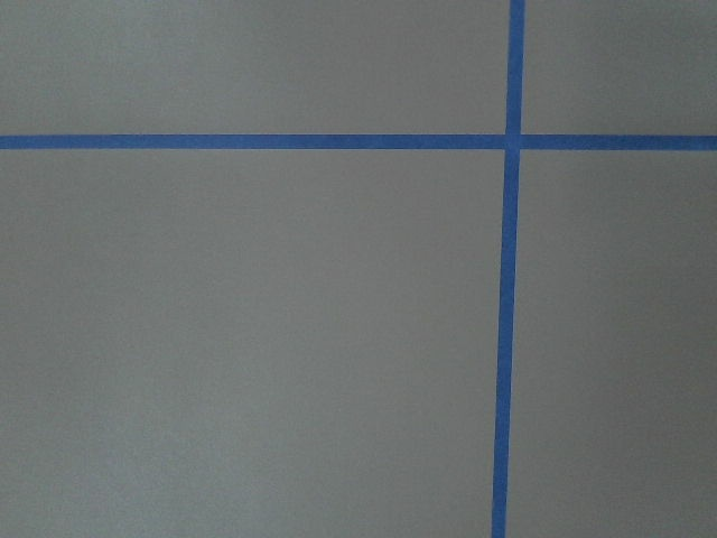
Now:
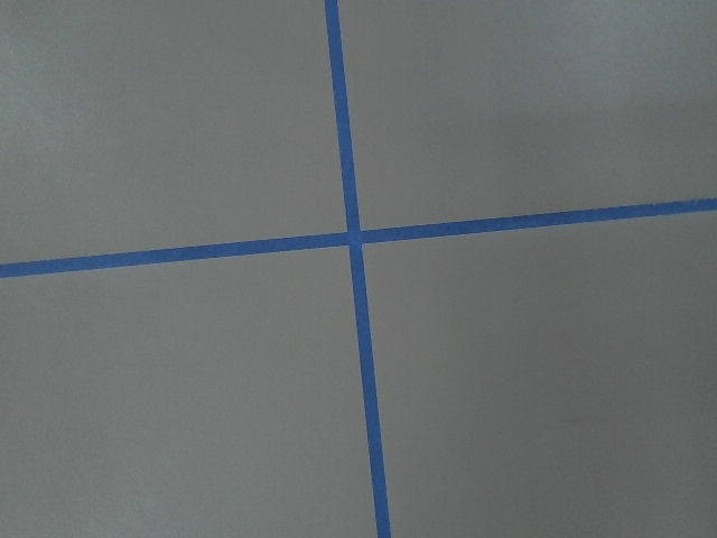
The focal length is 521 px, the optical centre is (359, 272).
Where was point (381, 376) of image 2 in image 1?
[521, 296]
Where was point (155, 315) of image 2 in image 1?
[290, 203]
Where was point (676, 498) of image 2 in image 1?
out of view
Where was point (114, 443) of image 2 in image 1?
[240, 327]
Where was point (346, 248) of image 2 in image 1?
[502, 152]
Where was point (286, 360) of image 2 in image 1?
[420, 266]
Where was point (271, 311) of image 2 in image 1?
[411, 212]
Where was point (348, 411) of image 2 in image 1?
[480, 329]
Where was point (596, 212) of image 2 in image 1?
out of view
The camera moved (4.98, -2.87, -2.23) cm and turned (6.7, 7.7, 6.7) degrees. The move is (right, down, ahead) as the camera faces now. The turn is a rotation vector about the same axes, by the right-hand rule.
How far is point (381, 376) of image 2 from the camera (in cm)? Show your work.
Match in image 1: (521, 296)
Lens distortion: small
Corrected for the turn = (521, 296) rotated by (-6.7, -7.7, -6.7) degrees = (453, 341)
Shift in x = 453 − 381 = 72 px
Pixels from centre = 453 − 359 = 94 px
Depth = (focal length × move right − pixels from centre × move ahead) / shift = (521 × 4.98 − 94 × (-2.23)) / 72 = (2594.58 − (-209.62)) / 72 = 2804.2 / 72 = 38.9 cm
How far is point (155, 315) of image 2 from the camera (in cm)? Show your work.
Match in image 1: (290, 203)
Lens distortion: small
Corrected for the turn = (290, 203) rotated by (-6.7, -7.7, -6.7) degrees = (214, 276)
Shift in x = 214 − 155 = 59 px
Pixels from centre = 214 − 359 = -145 px
Depth = (focal length × move right − pixels from centre × move ahead) / shift = (521 × 4.98 − (-145) × (-2.23)) / 59 = (2594.58 − 323.35) / 59 = 2271.23 / 59 = 38.5 cm
